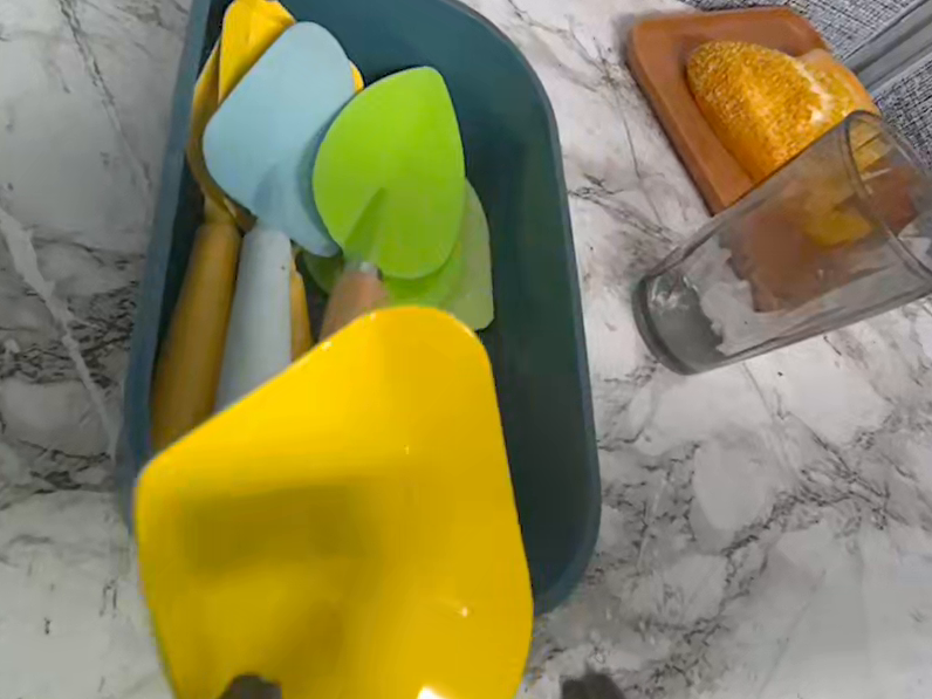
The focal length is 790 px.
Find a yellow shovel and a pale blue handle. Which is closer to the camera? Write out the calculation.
Yellow shovel: at (329, 528), depth ~ 12.6 cm
Pale blue handle: at (259, 337), depth ~ 25.4 cm
Compare the depths: 12.6 < 25.4
Closer to the camera: yellow shovel
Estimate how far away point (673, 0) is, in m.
0.60
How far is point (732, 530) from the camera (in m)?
0.39
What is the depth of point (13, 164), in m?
0.27
